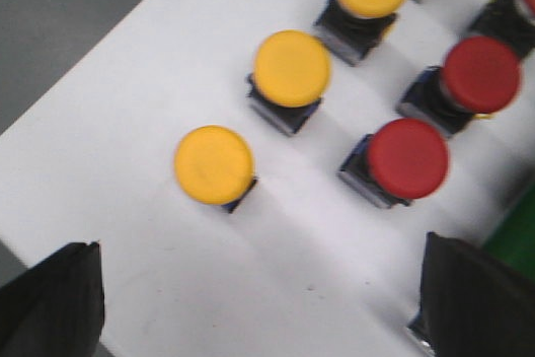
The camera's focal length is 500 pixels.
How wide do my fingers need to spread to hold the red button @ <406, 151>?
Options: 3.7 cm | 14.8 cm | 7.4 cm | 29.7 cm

3.7 cm

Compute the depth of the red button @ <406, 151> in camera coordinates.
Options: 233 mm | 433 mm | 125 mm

233 mm

